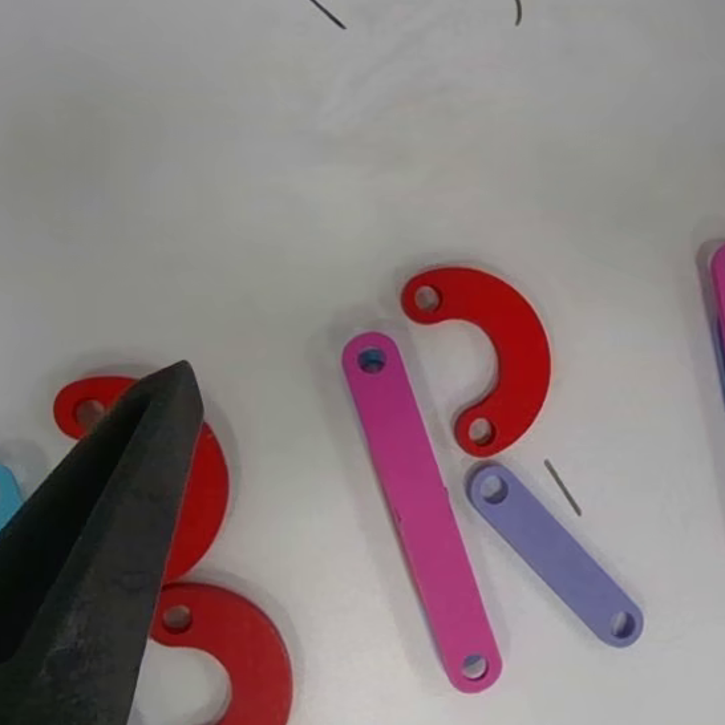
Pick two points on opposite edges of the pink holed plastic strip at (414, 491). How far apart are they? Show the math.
Physical size: about 13.2 cm
Opposite edges: (362, 335), (481, 689)
Size in the image = sqrt((481 - 362)^2 + (689 - 335)^2) = 373 px
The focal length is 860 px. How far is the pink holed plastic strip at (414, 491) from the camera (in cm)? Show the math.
Distance = focal length * physical size / size in the image = 860 * 13.2 / 373 = 30.4 cm
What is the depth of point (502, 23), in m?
0.313
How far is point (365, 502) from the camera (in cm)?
30.1
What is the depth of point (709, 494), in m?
0.333
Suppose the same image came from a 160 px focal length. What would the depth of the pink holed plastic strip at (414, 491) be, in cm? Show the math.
Distance = focal length * physical size / size in the image = 160 * 13.2 / 373 = 5.7 cm
